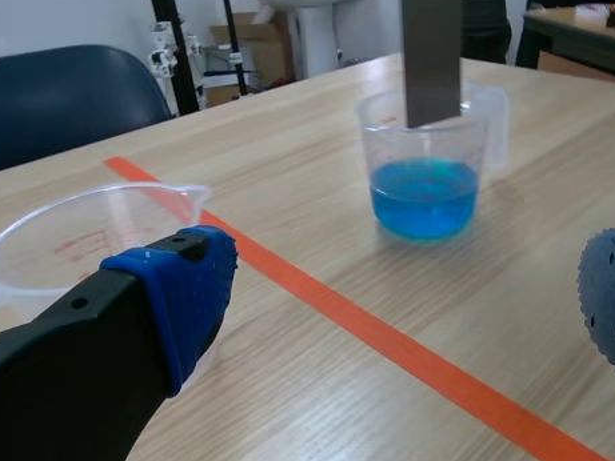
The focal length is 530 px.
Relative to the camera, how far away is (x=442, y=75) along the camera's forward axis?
33.3cm

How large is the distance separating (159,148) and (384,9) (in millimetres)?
2386

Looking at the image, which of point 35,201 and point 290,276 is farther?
point 35,201

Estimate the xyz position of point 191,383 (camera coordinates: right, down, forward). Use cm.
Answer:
(-5.9, 7.8, 26.9)

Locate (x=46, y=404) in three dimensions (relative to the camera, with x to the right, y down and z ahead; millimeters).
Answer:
(-35, 23, 72)

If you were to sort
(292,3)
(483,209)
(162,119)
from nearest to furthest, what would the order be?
1. (483,209)
2. (162,119)
3. (292,3)

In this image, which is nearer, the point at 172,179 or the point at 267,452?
the point at 267,452

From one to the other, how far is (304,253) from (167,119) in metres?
0.452

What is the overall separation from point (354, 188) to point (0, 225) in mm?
294

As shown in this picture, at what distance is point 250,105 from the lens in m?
0.691

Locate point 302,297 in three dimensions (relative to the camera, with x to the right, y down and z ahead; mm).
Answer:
(-3, 42, 326)

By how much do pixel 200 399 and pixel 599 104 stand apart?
0.556 m

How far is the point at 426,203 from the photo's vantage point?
348 millimetres

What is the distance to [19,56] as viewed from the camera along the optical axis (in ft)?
2.288

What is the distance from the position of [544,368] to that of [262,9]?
8.818 feet

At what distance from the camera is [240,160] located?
533mm

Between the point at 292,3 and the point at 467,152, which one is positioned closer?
the point at 467,152

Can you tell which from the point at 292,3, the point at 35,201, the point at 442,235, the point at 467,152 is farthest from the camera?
the point at 292,3

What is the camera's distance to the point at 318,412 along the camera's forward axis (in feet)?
0.807

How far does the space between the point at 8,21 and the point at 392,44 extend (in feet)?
5.526

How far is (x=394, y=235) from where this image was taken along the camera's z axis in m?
0.381

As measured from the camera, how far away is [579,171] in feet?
1.453

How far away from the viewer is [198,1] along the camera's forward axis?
2.383 m
